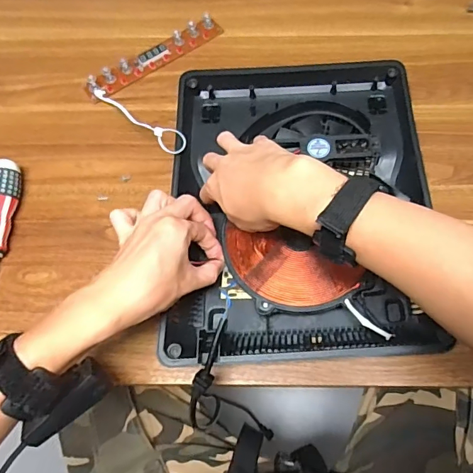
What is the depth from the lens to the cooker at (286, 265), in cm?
48.7
